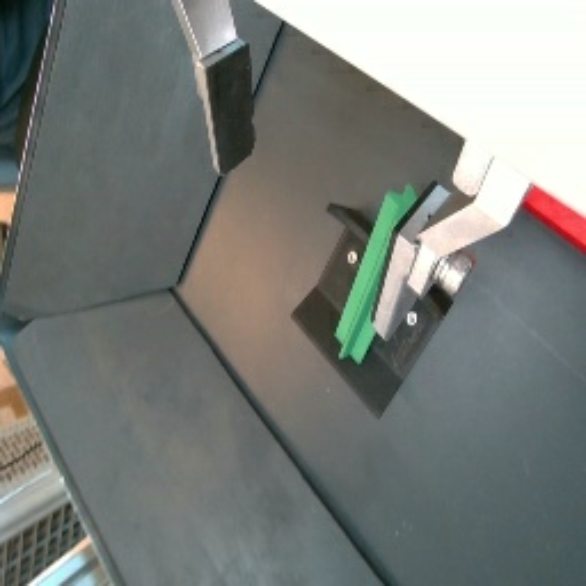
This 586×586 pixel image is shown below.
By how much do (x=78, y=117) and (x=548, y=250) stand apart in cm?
49.1

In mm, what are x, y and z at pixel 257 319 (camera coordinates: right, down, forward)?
(-36, 25, 450)

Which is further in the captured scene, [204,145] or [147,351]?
[147,351]

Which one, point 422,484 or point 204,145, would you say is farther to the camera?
point 204,145

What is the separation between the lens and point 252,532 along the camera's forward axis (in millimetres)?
400

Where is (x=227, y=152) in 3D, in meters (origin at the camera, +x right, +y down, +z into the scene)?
(-0.026, -0.047, 0.159)

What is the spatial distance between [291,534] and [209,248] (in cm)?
28.4

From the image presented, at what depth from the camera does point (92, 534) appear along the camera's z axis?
403 mm

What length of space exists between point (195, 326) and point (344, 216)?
0.276 meters

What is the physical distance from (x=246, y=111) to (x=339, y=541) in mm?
370

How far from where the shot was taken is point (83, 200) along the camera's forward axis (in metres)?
0.447

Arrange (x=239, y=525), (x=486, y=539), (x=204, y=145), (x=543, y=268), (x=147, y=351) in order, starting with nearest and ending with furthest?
(x=543, y=268), (x=486, y=539), (x=239, y=525), (x=204, y=145), (x=147, y=351)

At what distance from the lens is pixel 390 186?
0.359 meters

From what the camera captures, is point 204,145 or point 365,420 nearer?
point 365,420

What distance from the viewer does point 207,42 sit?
135mm

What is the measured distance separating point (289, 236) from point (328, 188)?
6.2cm

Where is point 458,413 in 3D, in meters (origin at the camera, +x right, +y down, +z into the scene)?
(0.166, 0.087, 0.342)

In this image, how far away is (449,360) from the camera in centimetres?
34.3

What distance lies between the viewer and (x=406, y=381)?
0.365m

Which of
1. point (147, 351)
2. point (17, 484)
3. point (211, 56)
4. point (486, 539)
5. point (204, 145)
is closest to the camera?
point (211, 56)

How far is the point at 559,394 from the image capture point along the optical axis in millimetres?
302

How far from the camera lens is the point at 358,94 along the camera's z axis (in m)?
0.369

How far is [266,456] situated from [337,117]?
0.304 metres
